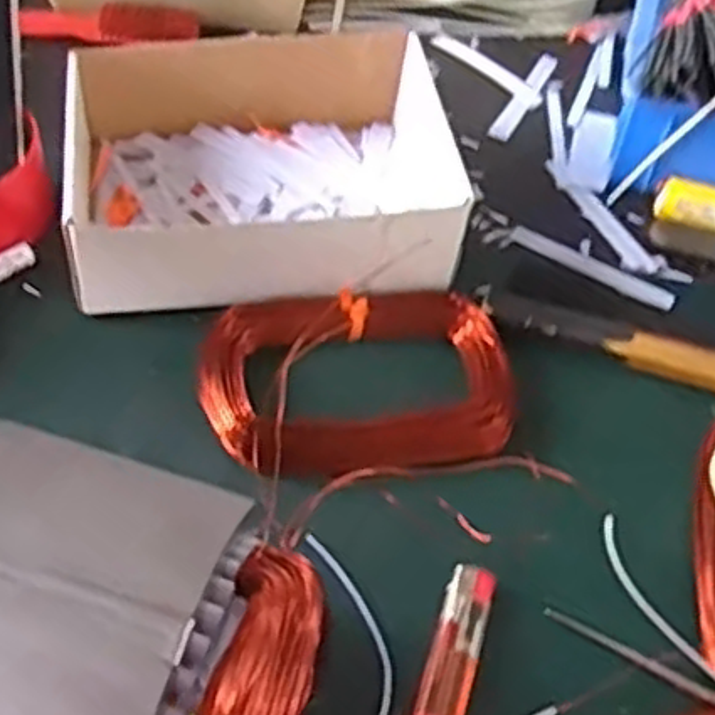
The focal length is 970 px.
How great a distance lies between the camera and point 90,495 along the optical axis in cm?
31.1

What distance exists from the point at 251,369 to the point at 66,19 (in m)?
0.382

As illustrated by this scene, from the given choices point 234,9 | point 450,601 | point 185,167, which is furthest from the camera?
point 234,9

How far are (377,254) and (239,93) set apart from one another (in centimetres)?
17.4

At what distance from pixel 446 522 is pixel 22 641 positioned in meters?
0.283

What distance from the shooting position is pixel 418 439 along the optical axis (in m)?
0.556

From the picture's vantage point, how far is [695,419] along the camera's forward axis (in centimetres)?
60.3

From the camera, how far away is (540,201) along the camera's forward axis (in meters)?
0.709

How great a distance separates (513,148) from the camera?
74.4cm

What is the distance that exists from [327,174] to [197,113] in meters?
0.106

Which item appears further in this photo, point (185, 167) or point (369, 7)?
point (369, 7)

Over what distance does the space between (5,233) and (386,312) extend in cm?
25.0

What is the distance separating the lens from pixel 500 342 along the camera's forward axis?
1.940 ft

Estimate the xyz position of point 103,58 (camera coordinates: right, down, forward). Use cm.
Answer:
(-17.2, -20.3, 63.6)

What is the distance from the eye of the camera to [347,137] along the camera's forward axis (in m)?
0.715

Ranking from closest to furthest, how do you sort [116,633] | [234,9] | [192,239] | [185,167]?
[116,633] < [192,239] < [185,167] < [234,9]

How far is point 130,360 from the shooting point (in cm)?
61.6

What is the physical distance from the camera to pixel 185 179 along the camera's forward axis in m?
0.668

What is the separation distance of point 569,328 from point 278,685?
1.229 feet

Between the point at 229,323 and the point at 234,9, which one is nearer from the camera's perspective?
the point at 229,323

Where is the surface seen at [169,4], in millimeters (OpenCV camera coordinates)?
(-153, -288, 768)

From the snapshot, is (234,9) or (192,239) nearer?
(192,239)

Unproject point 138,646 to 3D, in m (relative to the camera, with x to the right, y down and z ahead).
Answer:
(-0.063, 0.083, 0.275)
